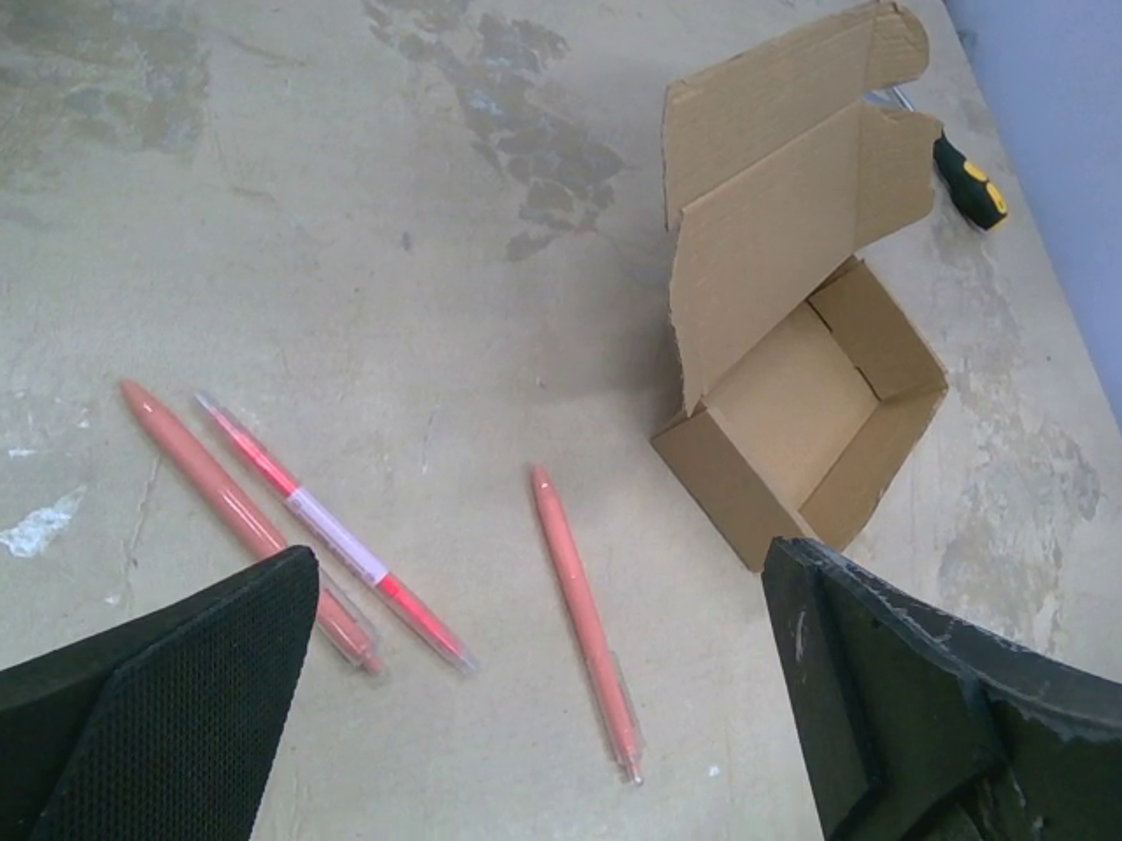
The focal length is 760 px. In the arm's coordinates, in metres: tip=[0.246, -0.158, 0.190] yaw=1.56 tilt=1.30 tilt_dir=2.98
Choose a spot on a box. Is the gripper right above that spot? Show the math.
Box: pixel (796, 165)
Going straight down, the gripper lands at: (351, 650)
Error right in the picture ≈ 0.165 m
Error up in the picture ≈ 0.235 m
Picture right, in the arm's axes = (cos(yaw), sin(yaw)) = (cos(1.56), sin(1.56)) = (0.011, 1.000)
Picture up, in the arm's axes = (-sin(yaw), cos(yaw)) = (-1.000, 0.011)
Move = error right × picture right + error up × picture up = 0.165 × (0.011, 1.000) + 0.235 × (-1.000, 0.011) = (-0.233, 0.168) m
Goal = tip + move = (0.246, -0.158) + (-0.233, 0.168) = (0.013, 0.010) m
Length of the move = √((-0.233)² + 0.168²) = 0.287 m
Lined up (within 0.02 m)? 0.287 ≥ 0.02, so no
